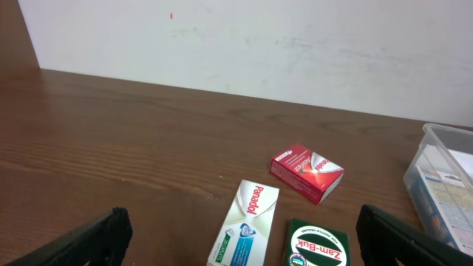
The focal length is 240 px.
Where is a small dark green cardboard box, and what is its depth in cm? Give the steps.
Position in the image: (318, 247)
Edges: (286, 241), (347, 241)
Size in the image = 347 - 286 = 61 px
Real size ≈ 6.7 cm
Distance from the camera = focal length × real size / size in the image = 240 × 6.7 / 61 = 26.4 cm
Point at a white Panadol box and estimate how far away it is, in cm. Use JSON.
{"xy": [239, 250], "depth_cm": 23.1}
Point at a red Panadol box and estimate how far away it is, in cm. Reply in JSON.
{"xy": [299, 166], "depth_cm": 34.7}
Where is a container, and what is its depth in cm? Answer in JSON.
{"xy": [439, 174], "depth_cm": 30.1}
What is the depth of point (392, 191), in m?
0.371
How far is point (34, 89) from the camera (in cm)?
52.8
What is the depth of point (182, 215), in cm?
29.1
